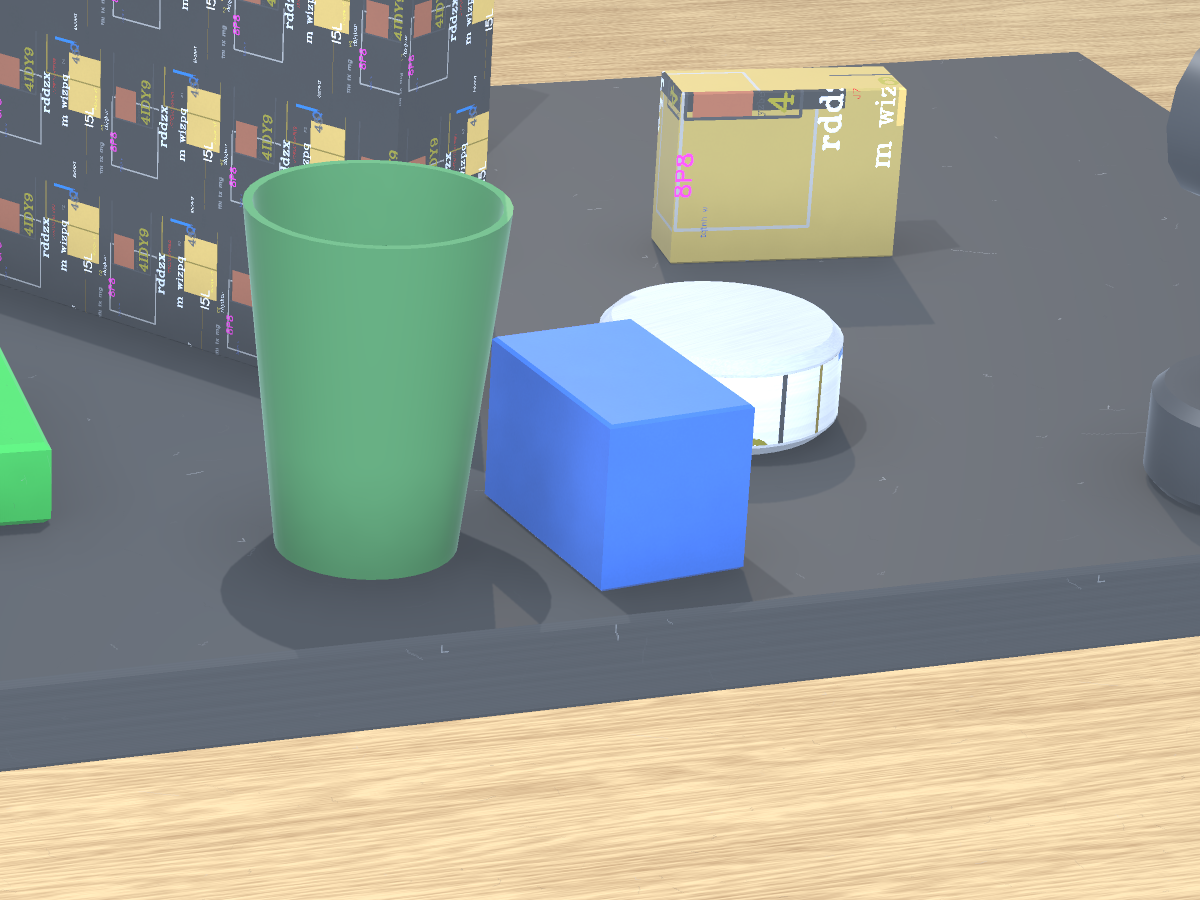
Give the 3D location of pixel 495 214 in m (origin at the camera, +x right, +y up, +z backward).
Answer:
(-0.033, 0.074, -1.301)

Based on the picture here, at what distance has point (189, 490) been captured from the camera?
1362 mm

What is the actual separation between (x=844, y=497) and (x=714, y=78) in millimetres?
255

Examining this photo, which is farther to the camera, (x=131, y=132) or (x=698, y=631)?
(x=131, y=132)

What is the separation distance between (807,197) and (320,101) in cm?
25.2

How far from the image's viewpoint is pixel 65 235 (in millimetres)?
1501

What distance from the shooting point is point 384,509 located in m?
1.292

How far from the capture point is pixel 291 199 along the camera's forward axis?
1.313m

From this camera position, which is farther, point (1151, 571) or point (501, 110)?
point (501, 110)

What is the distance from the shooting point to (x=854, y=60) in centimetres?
437.8

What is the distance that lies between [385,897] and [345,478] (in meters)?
1.374

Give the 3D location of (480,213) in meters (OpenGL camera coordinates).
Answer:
(-0.038, 0.075, -1.311)

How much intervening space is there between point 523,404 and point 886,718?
1.606 m

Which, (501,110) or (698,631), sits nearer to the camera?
(698,631)

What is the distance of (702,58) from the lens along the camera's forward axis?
14.287 feet

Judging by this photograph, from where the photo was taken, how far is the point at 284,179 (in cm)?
130.9

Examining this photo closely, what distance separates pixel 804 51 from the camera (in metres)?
4.399
